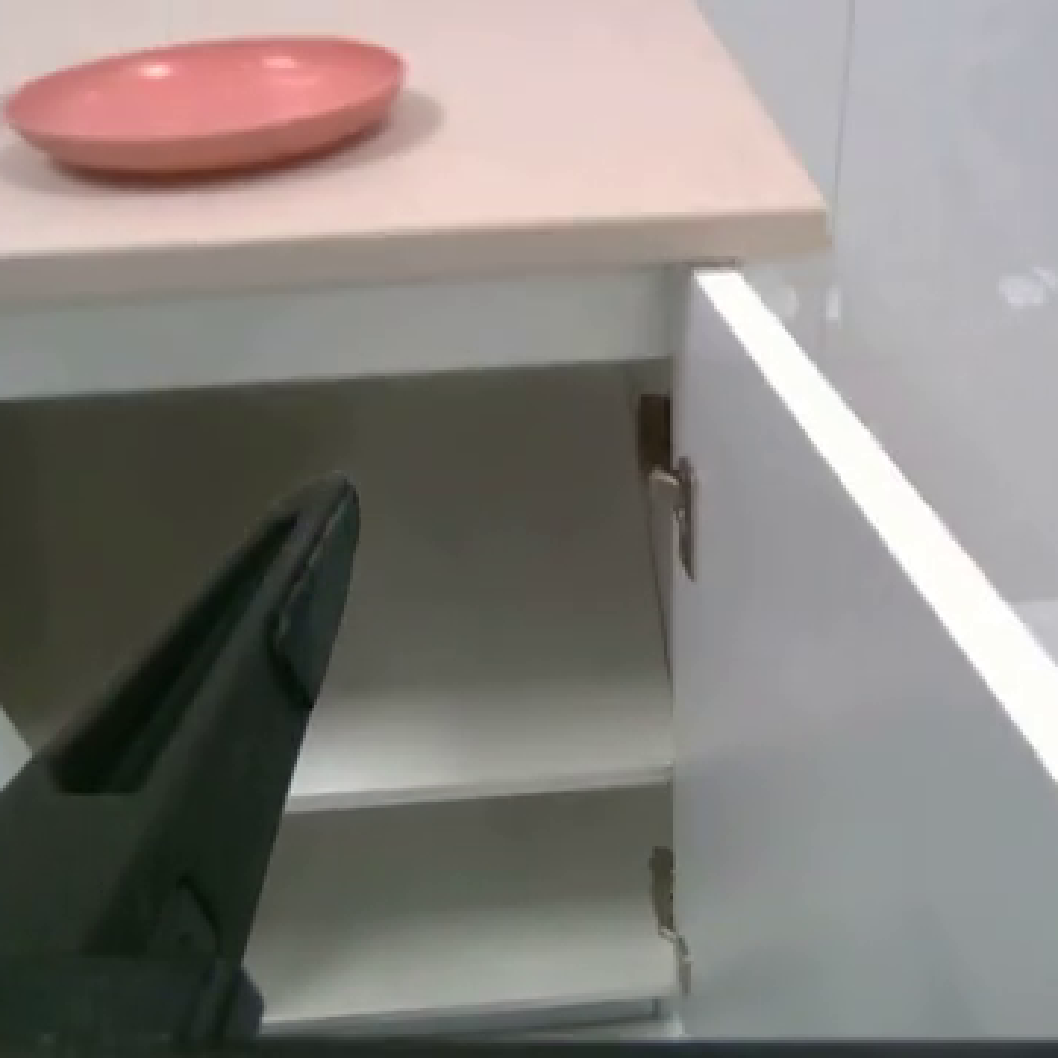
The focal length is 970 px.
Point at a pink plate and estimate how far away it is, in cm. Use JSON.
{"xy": [218, 104], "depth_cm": 45.4}
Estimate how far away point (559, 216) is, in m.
0.330
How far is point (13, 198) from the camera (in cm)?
36.0
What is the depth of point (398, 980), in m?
0.762
